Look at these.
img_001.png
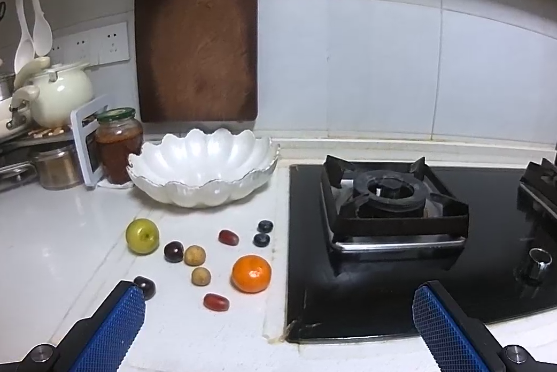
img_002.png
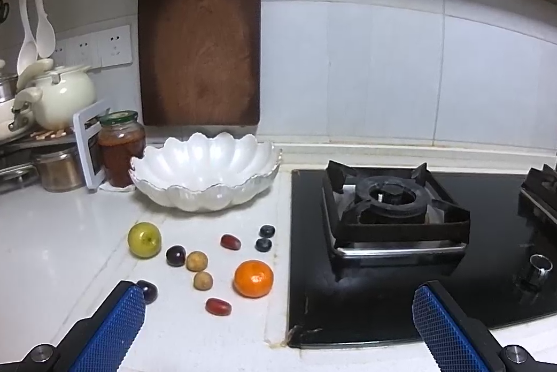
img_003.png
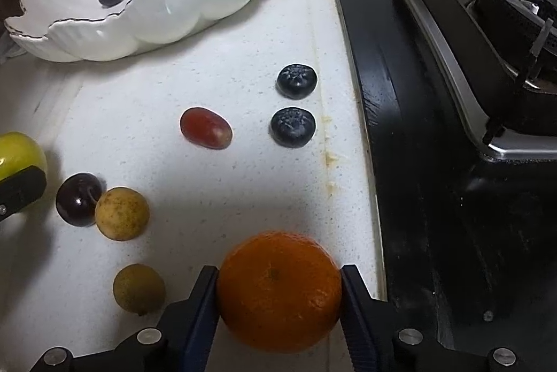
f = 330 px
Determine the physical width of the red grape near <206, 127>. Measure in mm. around 19 millimeters
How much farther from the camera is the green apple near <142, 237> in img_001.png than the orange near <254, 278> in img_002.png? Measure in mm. 54 millimeters
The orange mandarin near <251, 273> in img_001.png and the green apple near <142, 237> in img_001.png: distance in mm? around 162 millimeters
